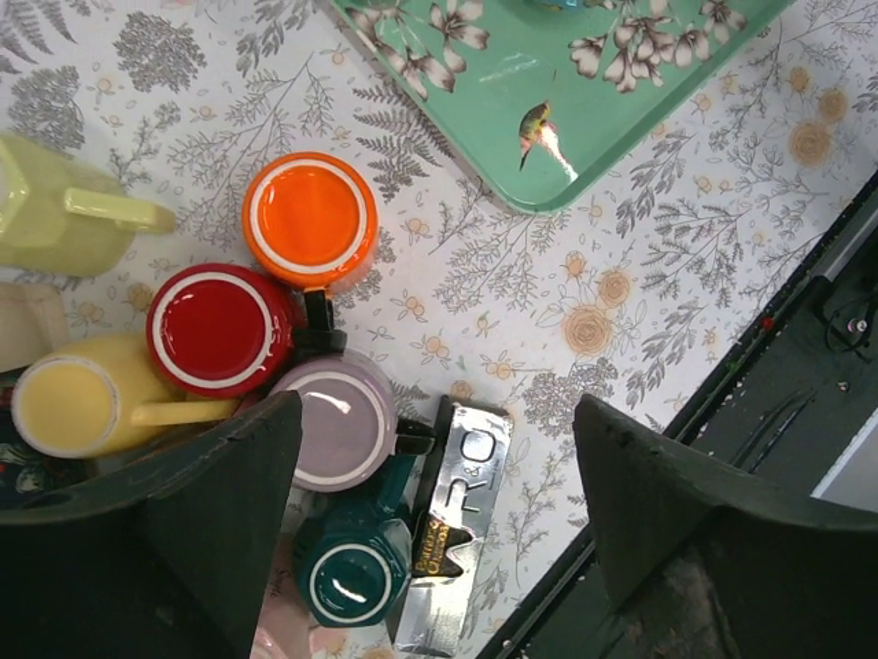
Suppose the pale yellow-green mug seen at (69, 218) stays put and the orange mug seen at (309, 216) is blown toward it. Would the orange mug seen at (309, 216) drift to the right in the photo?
No
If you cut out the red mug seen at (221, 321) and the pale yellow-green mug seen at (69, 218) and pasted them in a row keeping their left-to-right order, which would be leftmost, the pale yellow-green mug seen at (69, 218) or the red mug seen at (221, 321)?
The pale yellow-green mug
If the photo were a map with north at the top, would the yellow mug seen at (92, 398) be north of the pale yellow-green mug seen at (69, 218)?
No
